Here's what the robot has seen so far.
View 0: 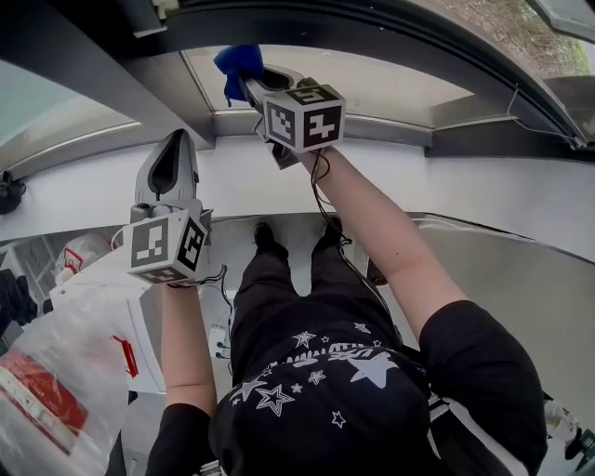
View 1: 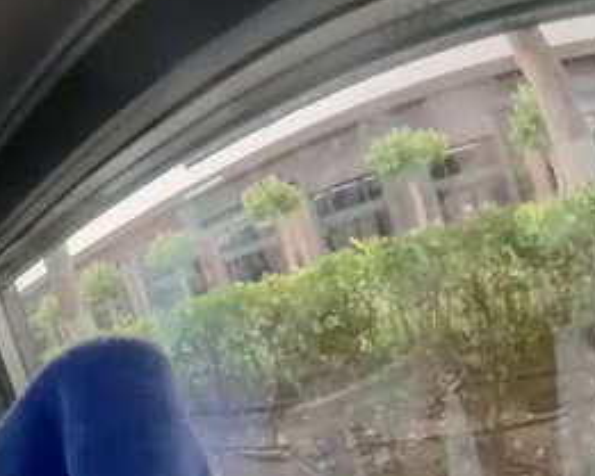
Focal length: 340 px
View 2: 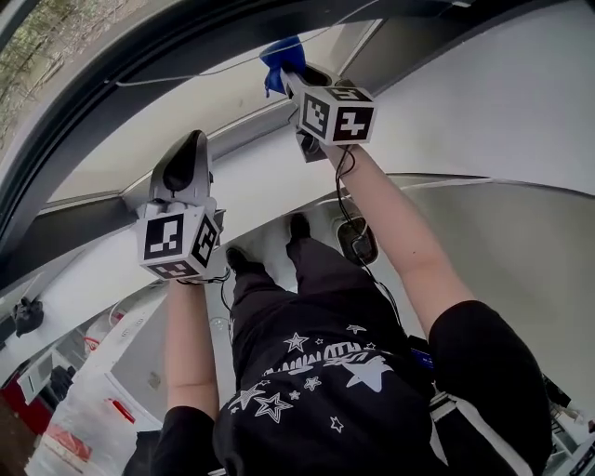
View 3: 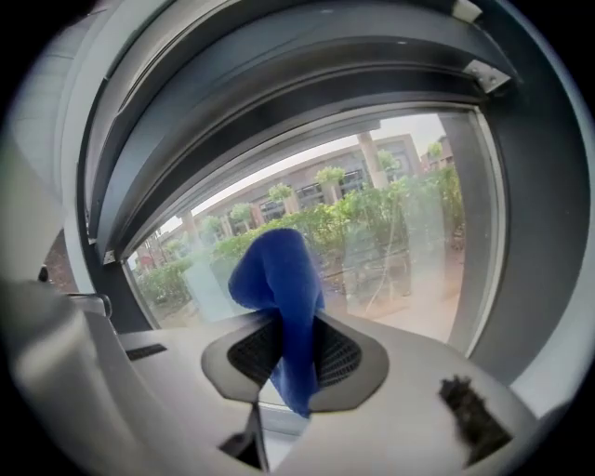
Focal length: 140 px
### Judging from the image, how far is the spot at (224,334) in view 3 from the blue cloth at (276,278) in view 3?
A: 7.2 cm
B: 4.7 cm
B

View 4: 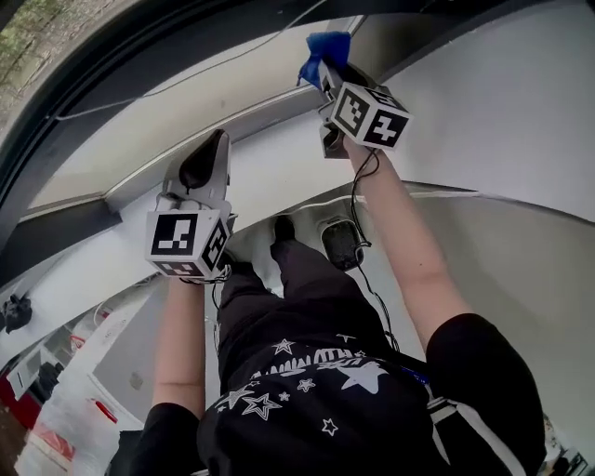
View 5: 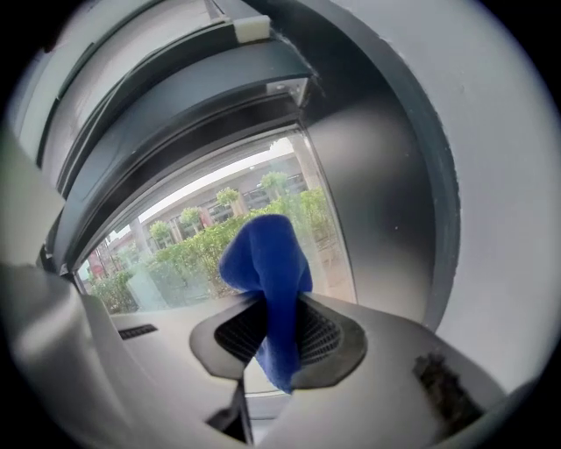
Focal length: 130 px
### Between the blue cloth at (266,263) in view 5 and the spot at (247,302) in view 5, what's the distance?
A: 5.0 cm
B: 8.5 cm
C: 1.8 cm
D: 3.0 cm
D

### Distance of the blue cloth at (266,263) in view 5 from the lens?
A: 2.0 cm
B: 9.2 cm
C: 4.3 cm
B

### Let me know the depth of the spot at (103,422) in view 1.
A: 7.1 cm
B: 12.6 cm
A

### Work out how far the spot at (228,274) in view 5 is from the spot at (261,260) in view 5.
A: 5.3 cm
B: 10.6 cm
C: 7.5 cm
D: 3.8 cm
D

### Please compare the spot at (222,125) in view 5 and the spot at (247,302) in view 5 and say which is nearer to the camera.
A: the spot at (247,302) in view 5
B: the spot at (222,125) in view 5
A

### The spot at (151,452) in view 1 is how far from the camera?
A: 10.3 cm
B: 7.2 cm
B

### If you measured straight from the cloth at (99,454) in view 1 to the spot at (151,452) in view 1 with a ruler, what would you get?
1.5 cm

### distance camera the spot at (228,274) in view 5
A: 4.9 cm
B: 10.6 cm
B

